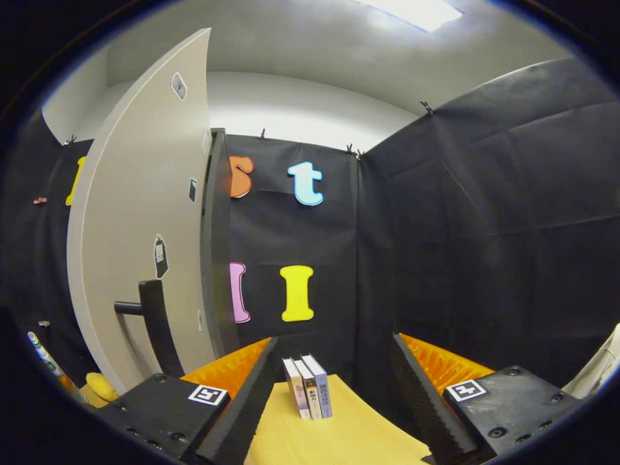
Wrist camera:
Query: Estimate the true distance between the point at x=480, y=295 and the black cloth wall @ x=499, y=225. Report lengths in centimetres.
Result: 22.4 centimetres
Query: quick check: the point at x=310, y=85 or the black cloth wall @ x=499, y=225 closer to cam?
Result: the black cloth wall @ x=499, y=225
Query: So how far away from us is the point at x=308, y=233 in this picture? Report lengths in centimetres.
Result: 98.0 centimetres
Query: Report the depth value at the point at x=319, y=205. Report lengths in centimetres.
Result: 102.4 centimetres
